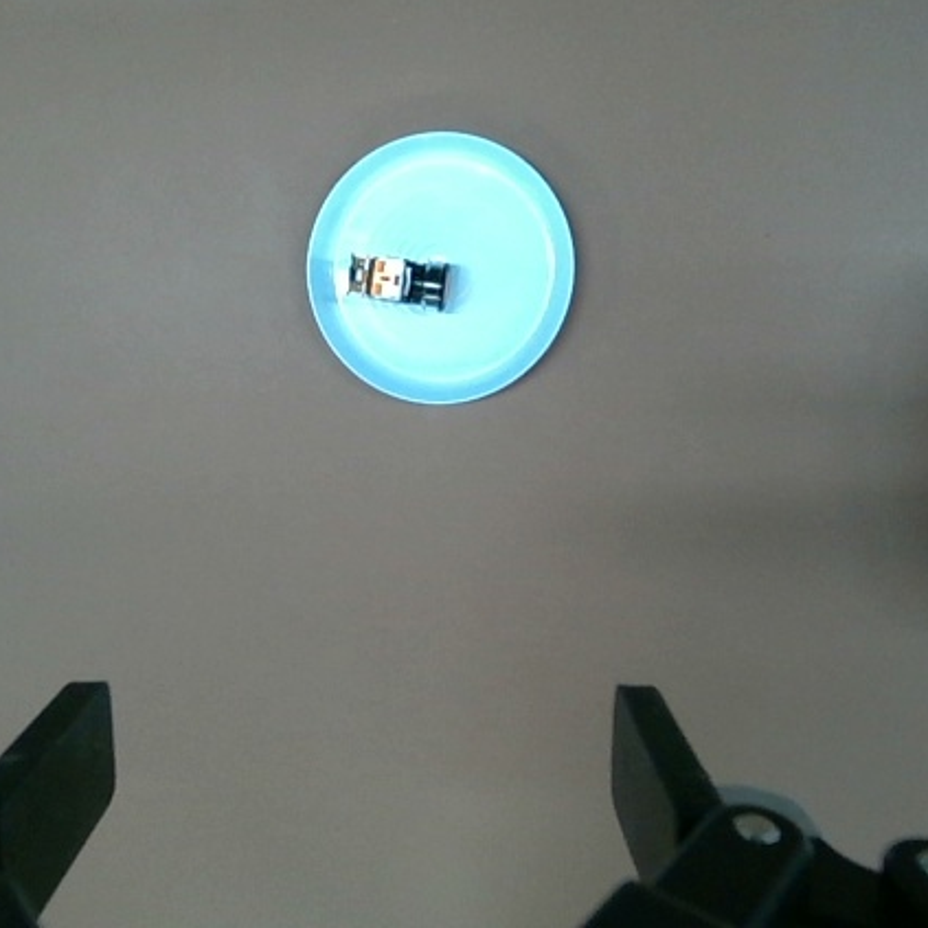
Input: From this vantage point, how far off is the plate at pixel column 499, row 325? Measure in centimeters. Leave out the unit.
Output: 59.3
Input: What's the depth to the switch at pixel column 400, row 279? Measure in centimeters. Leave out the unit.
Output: 57.7
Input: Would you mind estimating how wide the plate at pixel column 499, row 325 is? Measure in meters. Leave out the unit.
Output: 0.187
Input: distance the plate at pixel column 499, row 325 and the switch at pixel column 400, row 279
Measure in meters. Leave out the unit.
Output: 0.076
